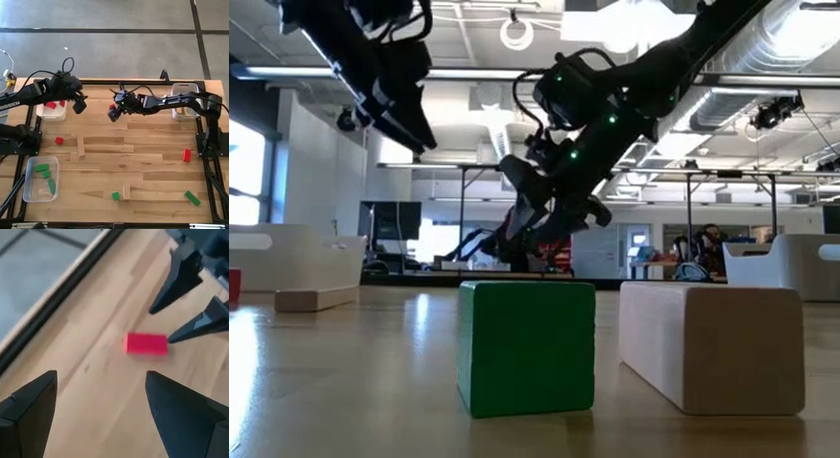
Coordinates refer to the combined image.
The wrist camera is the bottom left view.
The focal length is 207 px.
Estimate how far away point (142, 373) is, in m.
0.310
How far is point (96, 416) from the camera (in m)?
0.287
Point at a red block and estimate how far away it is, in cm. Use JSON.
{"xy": [146, 343], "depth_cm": 31.7}
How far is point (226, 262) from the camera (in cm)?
20.6
